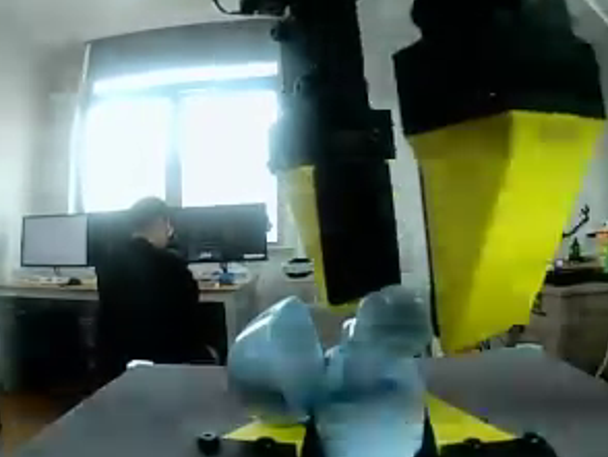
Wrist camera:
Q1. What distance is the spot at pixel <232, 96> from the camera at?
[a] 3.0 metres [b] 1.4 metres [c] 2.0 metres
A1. a

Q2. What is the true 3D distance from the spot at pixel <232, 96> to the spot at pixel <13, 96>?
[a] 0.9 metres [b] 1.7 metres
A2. b

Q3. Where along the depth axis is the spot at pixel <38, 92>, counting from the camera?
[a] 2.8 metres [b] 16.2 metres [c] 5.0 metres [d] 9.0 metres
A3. a

